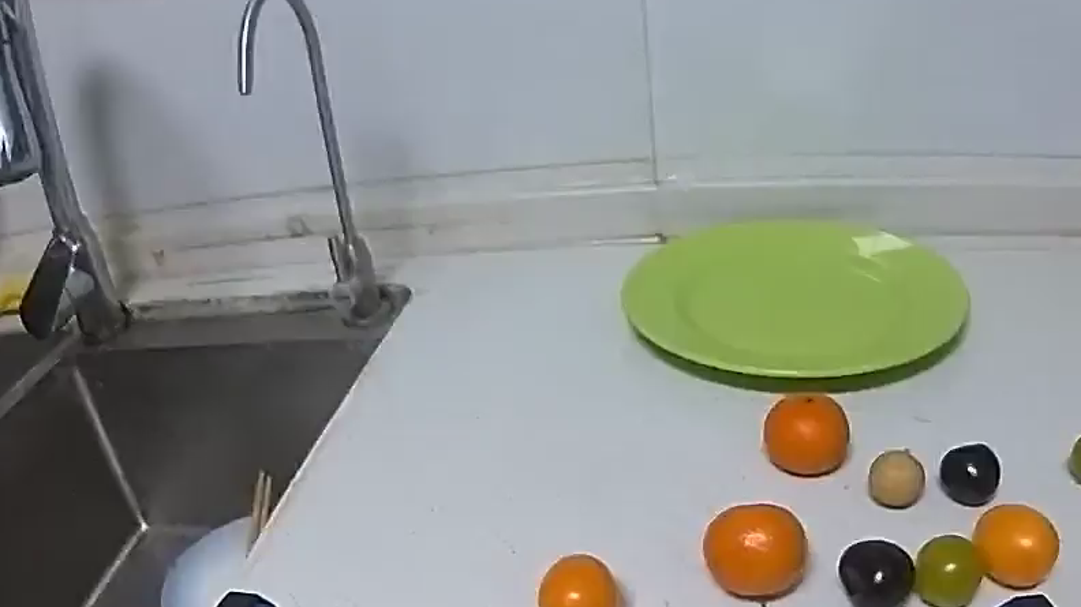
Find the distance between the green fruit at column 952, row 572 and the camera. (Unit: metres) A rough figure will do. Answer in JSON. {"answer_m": 0.30}
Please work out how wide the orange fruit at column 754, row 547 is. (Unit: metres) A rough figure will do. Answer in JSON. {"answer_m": 0.04}
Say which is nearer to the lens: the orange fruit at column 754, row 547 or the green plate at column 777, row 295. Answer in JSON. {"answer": "orange fruit"}
